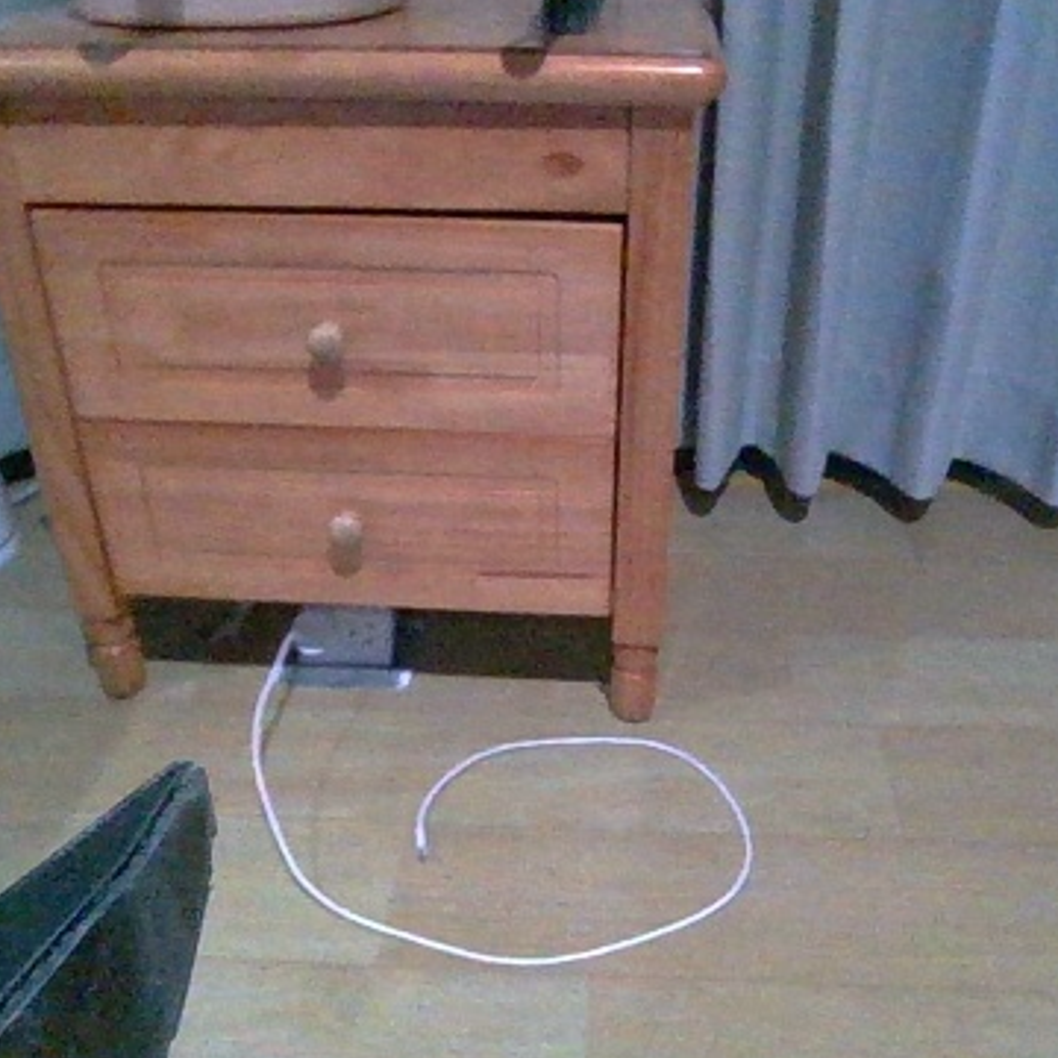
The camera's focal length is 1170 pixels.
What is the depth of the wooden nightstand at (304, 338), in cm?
80.0
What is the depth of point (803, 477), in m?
1.113
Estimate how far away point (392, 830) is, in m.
0.845
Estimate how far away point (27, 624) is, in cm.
106.5
